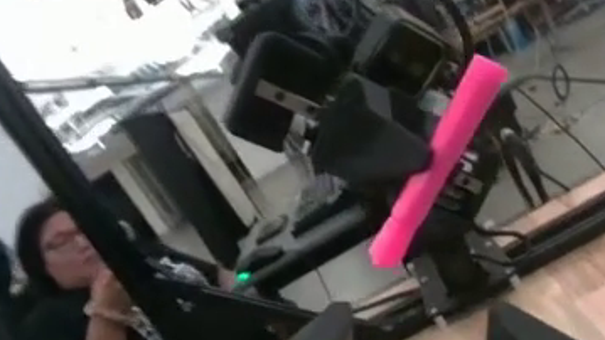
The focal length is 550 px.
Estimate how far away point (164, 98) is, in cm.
402.6
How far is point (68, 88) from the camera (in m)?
3.826
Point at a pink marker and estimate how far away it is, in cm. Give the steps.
Position in the image: (484, 79)
Opposite edges: (377, 264), (493, 63)
Apparent span = √((493 - 377)² + (264 - 63)²) = 232 px
Actual span ≈ 11.7 cm
Depth = focal length · actual span / apparent span = 550 · 11.7 / 232 = 27.7 cm
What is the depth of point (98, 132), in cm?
397.7
